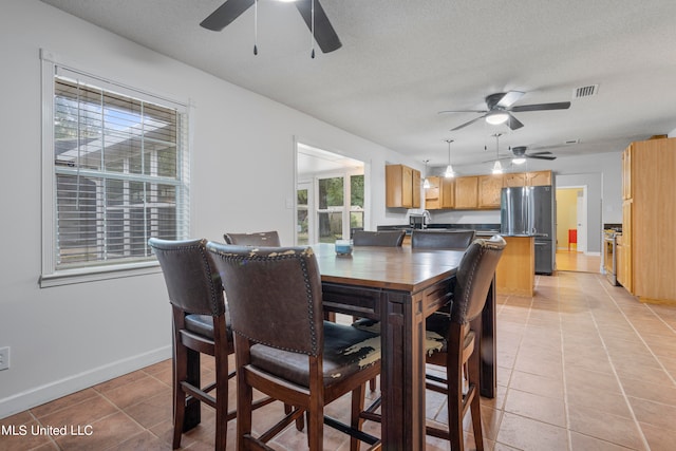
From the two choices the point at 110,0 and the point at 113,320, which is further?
the point at 113,320

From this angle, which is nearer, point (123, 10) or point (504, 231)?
point (123, 10)

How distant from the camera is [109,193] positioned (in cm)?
233

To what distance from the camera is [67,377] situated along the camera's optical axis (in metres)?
2.08

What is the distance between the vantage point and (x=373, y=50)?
2510 mm

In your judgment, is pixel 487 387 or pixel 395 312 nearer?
pixel 395 312

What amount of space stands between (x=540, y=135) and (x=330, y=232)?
3930 millimetres

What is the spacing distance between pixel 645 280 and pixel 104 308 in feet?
18.1

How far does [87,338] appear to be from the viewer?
217 cm

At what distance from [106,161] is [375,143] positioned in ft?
13.0

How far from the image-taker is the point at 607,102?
3576 mm

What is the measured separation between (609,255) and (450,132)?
11.2 ft

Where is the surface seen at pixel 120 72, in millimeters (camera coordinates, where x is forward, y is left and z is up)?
(2346, 1524, 1075)

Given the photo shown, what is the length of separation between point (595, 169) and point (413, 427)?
286 inches

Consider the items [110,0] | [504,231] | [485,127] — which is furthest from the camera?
[504,231]

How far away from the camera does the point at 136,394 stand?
2072mm

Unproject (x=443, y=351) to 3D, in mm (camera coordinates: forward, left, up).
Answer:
(1416, -445, -533)

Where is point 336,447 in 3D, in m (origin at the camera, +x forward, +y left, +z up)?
(1.57, 0.01, -1.04)

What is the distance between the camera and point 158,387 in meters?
2.17

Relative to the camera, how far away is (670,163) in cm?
386

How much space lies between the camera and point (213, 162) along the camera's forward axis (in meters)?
2.95

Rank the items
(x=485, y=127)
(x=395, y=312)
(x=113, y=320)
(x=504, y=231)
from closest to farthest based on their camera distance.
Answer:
(x=395, y=312) < (x=113, y=320) < (x=485, y=127) < (x=504, y=231)

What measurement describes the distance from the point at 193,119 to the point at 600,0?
9.48 ft
